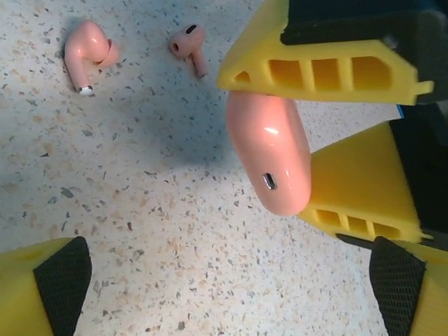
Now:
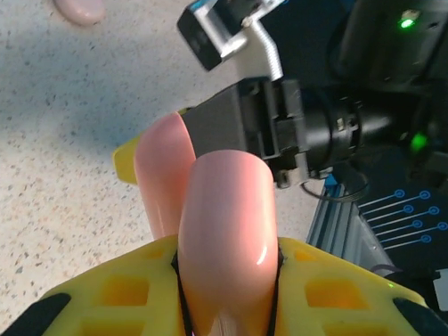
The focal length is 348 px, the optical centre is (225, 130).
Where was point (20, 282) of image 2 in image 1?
[236, 216]
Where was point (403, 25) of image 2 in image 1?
moved
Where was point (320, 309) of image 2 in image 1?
on the gripper
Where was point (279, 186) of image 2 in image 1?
moved
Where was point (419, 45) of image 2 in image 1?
moved
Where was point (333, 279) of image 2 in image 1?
on the gripper
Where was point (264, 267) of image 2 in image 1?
moved
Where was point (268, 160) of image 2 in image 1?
moved
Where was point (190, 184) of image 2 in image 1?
moved
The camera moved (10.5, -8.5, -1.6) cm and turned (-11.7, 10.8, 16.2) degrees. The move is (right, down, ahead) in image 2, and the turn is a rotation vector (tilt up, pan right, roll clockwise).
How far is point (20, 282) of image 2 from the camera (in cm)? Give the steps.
In image 1: (236, 216)
Lens distortion: small
With the camera's turn undone = (236, 216) rotated by (11.7, -10.8, -16.2) degrees = (185, 147)
Disparity in x = 185 − 20 = 165 px
Pixels from centre = 185 − 225 = -40 px
Depth = (focal length × move right − pixels from centre × move ahead) / disparity = (348 × 10.5 − (-40) × (-1.6)) / 165 = (3654 − 64) / 165 = 3590 / 165 = 21.8 cm
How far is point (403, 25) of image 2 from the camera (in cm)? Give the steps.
In image 1: it moved, so can't triangulate
Depth ≈ 19.3 cm
